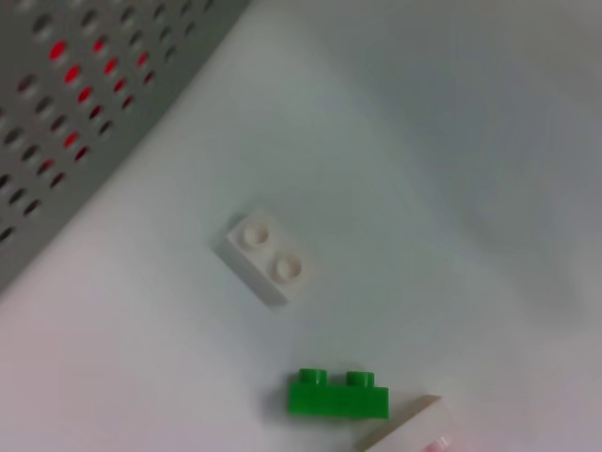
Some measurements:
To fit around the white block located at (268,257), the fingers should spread 2.3 cm.
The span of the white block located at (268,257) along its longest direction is 3.3 cm.
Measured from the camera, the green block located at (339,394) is 18.2 cm away.
